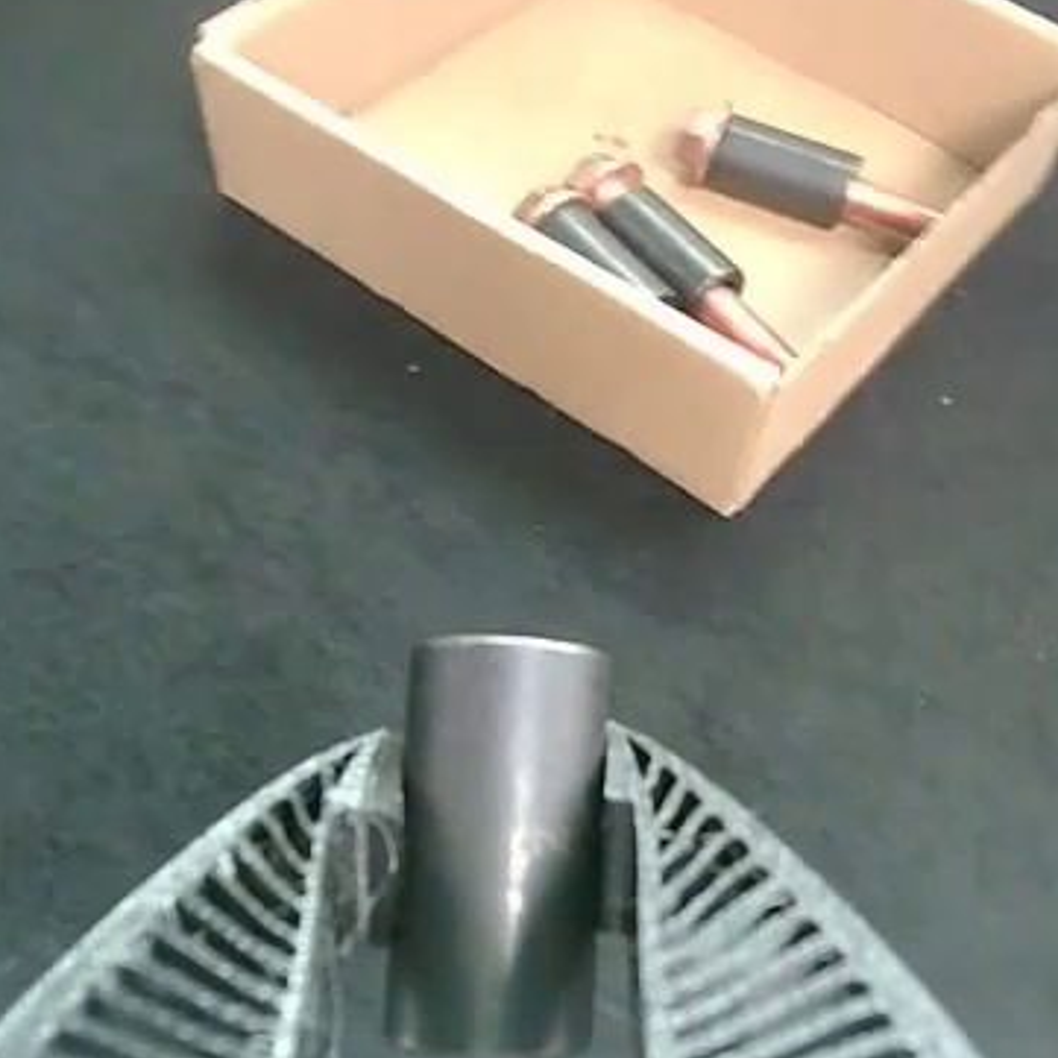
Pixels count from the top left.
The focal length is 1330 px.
How wide does the hand have to open to take the dark sleeve (centimetres)?

1.9 centimeters

What is the true length of the dark sleeve, not its size in pixels (centimetres)?

3.7 centimeters

